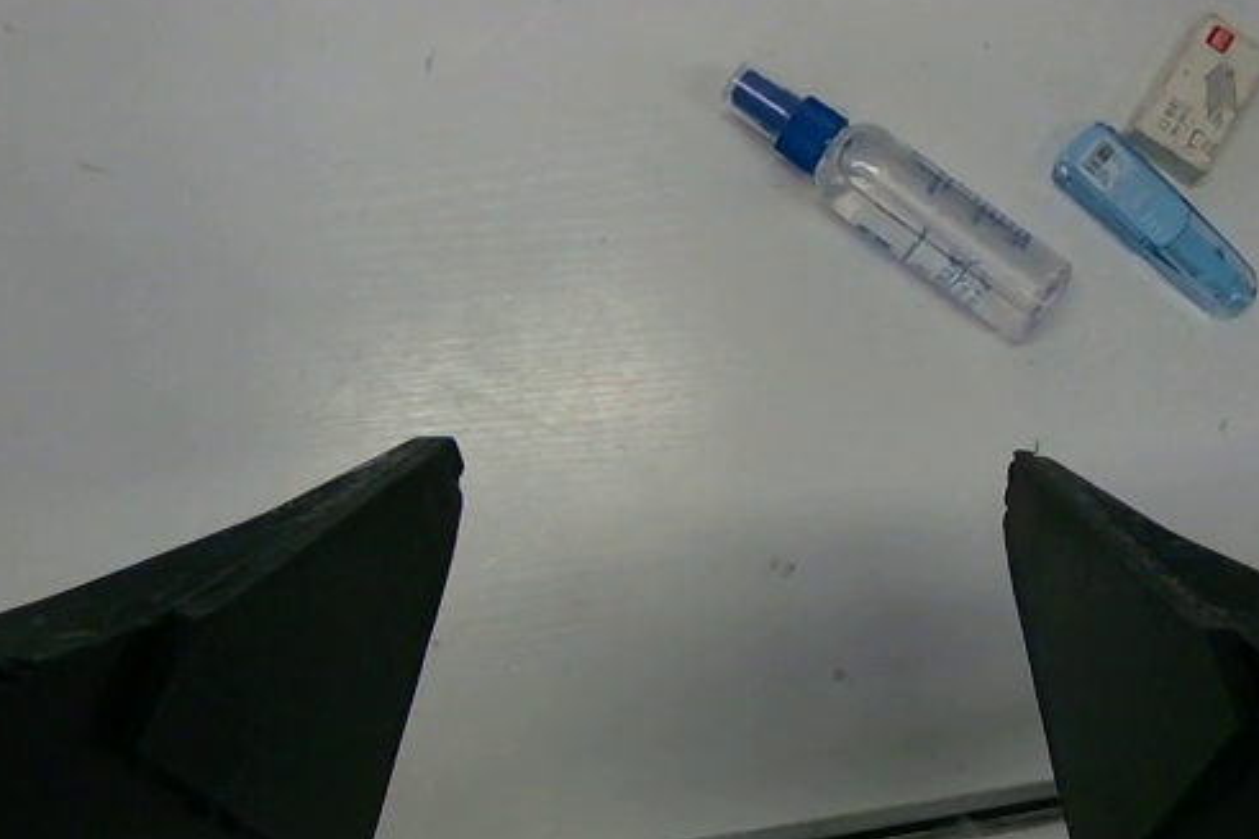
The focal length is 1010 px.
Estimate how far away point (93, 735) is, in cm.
7.1
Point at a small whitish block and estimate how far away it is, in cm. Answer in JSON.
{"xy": [1214, 73], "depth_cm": 35.3}
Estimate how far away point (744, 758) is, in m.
0.33
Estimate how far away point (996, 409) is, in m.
0.35
